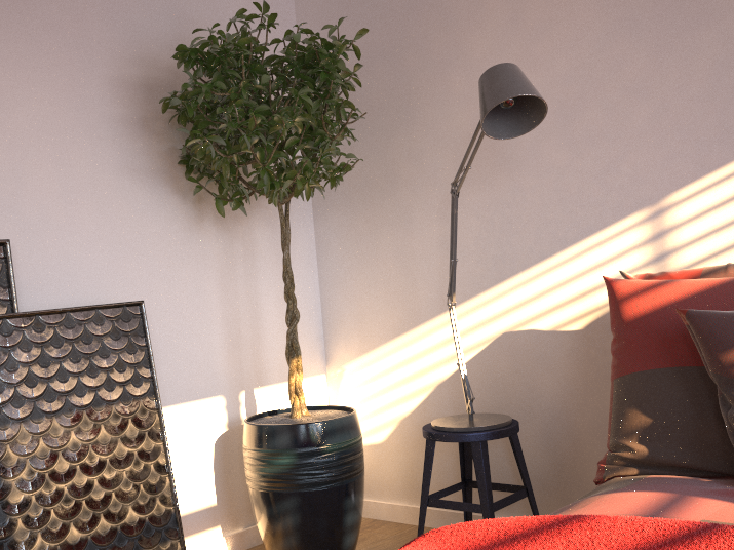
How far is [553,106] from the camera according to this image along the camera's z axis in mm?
3219

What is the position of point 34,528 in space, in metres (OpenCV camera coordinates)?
(-0.97, 0.74, 2.59)

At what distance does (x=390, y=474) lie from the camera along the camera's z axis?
149 inches

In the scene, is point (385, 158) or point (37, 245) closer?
point (37, 245)

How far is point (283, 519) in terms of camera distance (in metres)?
3.12

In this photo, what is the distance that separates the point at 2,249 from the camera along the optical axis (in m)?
2.74

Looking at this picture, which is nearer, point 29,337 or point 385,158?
point 29,337

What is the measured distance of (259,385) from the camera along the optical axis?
144 inches

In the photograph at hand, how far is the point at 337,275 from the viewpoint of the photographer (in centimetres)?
390

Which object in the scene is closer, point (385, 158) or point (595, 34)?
point (595, 34)

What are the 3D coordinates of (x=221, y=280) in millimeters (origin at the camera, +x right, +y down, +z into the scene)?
(-571, 22, 3530)

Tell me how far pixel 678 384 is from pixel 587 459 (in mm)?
1027

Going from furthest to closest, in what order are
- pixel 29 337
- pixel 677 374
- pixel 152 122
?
1. pixel 152 122
2. pixel 29 337
3. pixel 677 374

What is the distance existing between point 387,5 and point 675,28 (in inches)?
46.2

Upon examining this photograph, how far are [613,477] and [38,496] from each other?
1623 millimetres

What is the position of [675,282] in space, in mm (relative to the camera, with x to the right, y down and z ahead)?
(817, 21, 2460)

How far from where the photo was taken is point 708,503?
1.76 meters

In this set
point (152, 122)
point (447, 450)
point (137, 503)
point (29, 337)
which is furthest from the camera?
point (447, 450)

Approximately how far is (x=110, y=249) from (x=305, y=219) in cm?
102

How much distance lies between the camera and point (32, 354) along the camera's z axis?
2.69 meters

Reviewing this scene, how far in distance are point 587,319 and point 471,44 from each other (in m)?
1.10

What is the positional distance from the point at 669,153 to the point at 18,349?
6.96 feet

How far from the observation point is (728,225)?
287 cm
